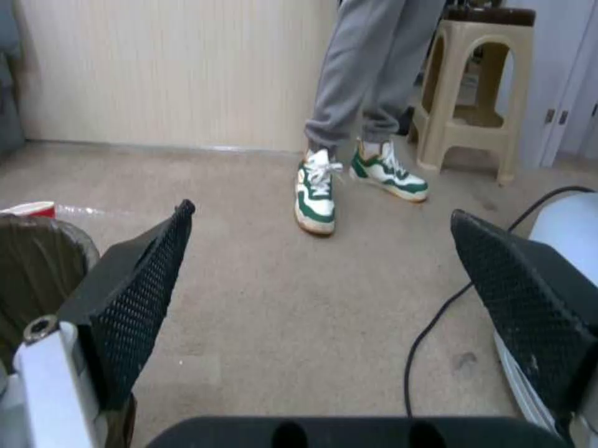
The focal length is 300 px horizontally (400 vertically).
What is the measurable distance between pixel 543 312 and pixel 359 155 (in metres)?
1.03

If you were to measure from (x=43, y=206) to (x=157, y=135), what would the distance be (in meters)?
0.56

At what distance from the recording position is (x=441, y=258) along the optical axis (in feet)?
2.60

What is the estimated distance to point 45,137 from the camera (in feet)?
3.93

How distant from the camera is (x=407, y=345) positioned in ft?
1.90

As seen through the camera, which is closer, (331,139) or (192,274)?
(192,274)

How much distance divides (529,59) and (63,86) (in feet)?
5.51

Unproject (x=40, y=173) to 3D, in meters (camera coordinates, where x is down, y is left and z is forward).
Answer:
(-0.128, 0.865, 1.002)

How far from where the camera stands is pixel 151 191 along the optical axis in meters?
0.96

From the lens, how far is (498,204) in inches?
41.34

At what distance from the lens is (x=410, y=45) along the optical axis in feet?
3.01

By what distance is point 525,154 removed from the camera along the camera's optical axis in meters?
1.36

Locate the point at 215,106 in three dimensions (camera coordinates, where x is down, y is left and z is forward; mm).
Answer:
(-346, 332, 1178)

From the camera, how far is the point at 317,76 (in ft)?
3.80

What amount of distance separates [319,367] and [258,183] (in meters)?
0.61

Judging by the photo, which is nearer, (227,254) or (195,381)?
(195,381)

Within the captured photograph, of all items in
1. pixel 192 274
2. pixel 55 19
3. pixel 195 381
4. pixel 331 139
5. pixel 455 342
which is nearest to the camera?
pixel 195 381

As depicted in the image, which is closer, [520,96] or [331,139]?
[331,139]

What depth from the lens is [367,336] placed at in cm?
58.7

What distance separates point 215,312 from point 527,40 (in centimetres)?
117.9

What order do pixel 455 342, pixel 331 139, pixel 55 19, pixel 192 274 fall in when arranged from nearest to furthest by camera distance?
pixel 455 342 < pixel 192 274 < pixel 331 139 < pixel 55 19

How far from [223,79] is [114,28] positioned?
1.281ft

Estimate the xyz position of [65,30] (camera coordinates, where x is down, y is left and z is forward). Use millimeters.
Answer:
(-516, 831, 1061)
